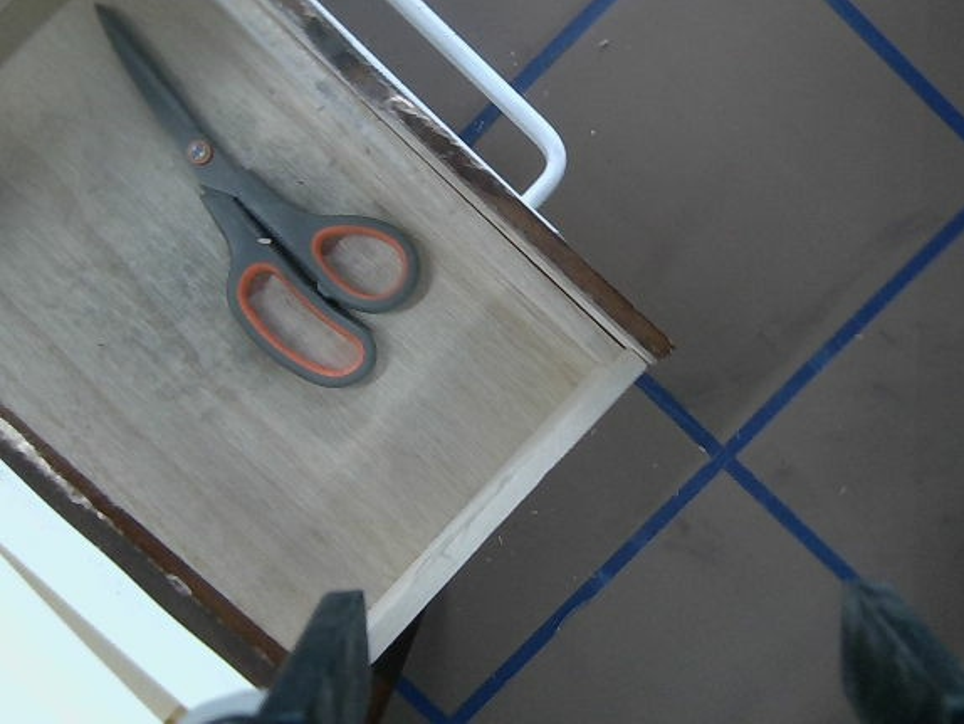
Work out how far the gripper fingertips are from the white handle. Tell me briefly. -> My estimate: 22.5 centimeters.
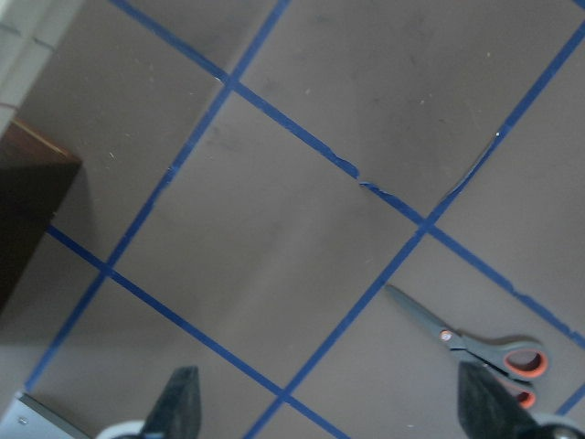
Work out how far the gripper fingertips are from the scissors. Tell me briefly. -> My estimate: 36.2 centimeters.
